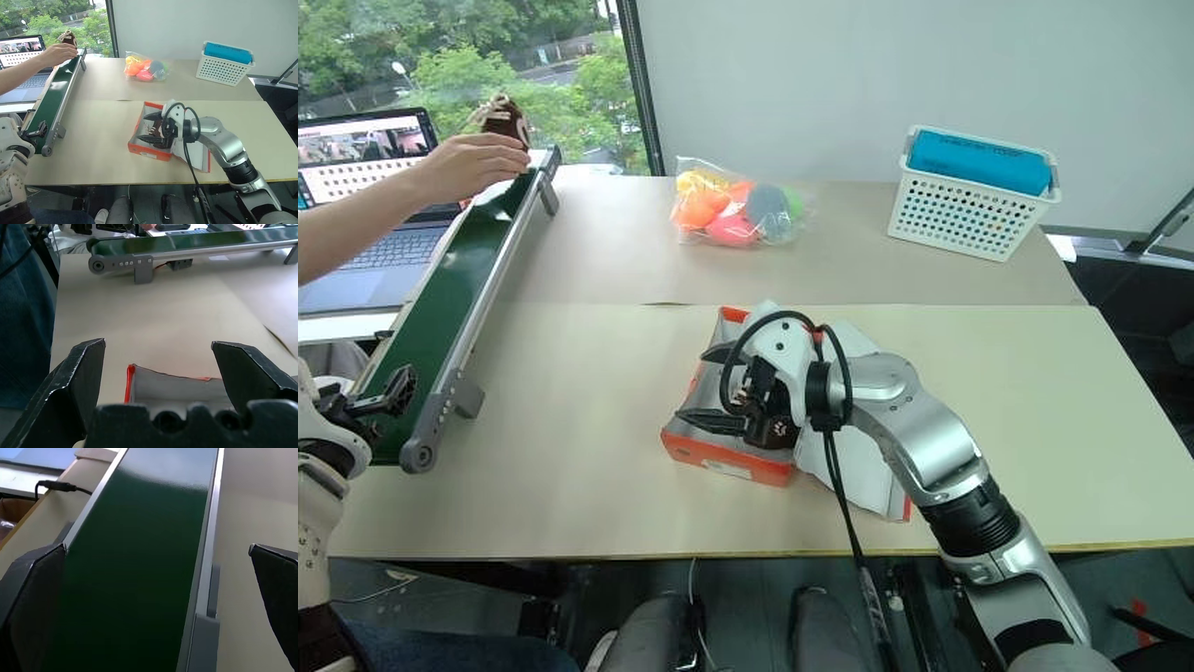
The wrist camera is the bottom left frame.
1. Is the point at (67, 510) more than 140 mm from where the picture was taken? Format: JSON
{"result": true}
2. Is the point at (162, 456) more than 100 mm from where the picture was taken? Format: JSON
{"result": true}
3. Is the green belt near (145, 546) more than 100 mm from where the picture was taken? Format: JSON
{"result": true}
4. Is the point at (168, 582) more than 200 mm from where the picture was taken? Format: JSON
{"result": false}
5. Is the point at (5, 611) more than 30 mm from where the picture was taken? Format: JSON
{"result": true}
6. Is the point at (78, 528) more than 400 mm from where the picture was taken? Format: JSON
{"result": false}
